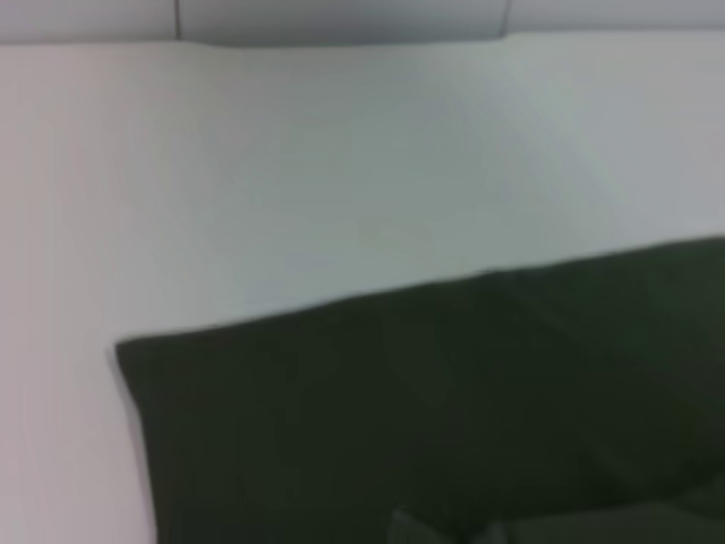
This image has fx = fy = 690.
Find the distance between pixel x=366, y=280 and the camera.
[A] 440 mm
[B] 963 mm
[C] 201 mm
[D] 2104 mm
A
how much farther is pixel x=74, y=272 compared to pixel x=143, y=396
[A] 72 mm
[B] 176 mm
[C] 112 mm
A
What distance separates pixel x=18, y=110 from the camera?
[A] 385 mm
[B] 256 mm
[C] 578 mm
C
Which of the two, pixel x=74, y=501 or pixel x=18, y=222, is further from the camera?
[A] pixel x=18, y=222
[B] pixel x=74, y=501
A
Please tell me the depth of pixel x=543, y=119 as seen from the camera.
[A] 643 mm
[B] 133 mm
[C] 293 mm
A
